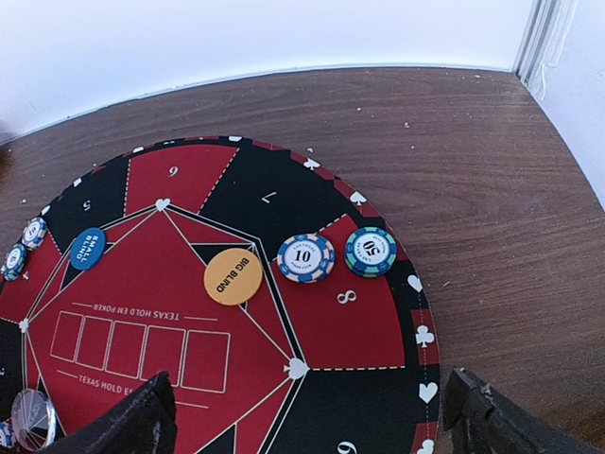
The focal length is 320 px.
> Can you tell how far the blue small blind button at column 87, row 248 is from the camera? Measure in m. Roughly is fine.
Roughly 0.27 m
> How much distance separates the camera from the orange big blind button at column 233, row 276? Measure in m. Roughly is fine.
Roughly 0.25 m
> Less than 0.5 m between the lens and the spot at column 64, row 208? Return a boolean.
True
